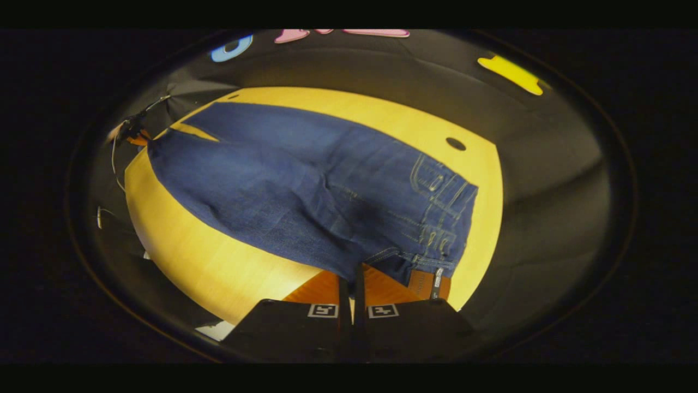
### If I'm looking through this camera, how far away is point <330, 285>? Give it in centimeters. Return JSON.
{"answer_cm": 11.0}

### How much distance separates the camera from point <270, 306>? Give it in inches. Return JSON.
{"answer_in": 3.0}

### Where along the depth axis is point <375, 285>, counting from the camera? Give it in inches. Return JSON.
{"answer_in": 4.3}

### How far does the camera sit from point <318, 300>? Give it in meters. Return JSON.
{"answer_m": 0.090}

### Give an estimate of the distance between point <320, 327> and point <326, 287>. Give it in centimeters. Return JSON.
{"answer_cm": 4.5}

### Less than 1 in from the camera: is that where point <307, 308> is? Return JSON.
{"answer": false}

